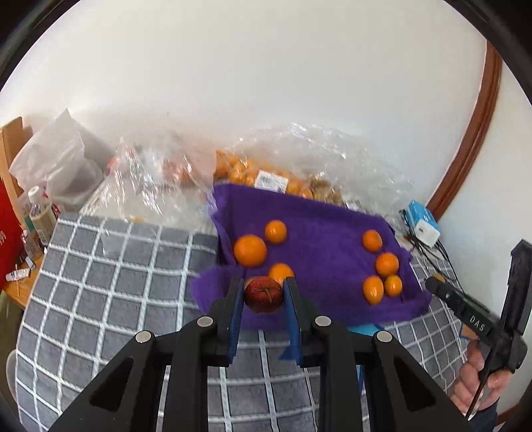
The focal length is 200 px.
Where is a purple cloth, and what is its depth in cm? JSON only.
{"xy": [319, 233], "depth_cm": 33.7}
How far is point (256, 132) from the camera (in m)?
0.358
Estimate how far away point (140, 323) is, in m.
0.162
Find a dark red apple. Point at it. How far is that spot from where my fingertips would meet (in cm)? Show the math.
Where the fingertips would meet: at (262, 283), depth ≈ 13.1 cm
Dark red apple: at (263, 294), depth ≈ 11.1 cm
Ahead = object depth - fingertip depth = 11.1 - 13.1 = -2.0 cm
Right of the fingertips ≈ 0.1 cm
Down from the fingertips ≈ 0.1 cm
Distance = √(ahead² + right² + down²) = √((-2.0)² + 0.1² + 0.1²) = 2.0 cm
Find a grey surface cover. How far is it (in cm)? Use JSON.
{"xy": [116, 282], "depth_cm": 18.0}
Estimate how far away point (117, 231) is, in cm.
21.4
